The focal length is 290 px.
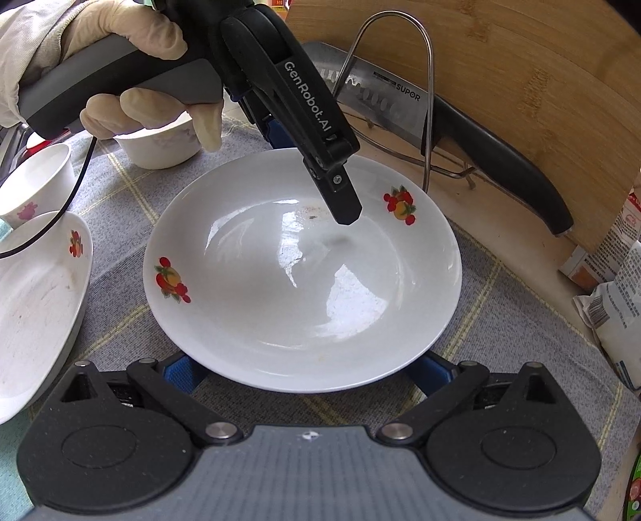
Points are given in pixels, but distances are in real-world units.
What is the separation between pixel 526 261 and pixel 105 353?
31.4 centimetres

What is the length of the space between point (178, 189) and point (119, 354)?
15.3 centimetres

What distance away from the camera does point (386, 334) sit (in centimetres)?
14.0

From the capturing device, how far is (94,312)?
16.2 cm

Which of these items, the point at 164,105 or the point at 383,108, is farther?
the point at 383,108

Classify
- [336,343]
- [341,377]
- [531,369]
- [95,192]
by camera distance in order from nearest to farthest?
[531,369]
[341,377]
[336,343]
[95,192]

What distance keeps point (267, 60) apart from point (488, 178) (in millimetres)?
268

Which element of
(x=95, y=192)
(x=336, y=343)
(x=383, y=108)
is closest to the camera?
(x=336, y=343)

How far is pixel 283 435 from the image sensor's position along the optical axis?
5.5 centimetres

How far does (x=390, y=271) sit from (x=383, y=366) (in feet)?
0.268

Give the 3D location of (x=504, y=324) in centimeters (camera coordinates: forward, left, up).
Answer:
(16.4, -12.7, -3.3)

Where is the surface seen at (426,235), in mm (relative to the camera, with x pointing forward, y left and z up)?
(179, -74, 25)

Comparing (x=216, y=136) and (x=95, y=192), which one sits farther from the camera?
(x=95, y=192)

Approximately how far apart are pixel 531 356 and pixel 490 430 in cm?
14.6

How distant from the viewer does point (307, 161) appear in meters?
0.142

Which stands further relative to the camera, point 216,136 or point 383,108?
point 383,108

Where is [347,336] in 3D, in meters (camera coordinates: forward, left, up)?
(0.154, -0.020, -0.033)

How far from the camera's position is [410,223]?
0.626ft

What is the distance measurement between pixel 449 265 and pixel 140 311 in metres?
0.185

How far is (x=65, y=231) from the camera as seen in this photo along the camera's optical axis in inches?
6.97

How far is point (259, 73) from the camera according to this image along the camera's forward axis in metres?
0.106

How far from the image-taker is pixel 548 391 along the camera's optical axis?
2.40 inches

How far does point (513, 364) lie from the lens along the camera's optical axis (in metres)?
0.147
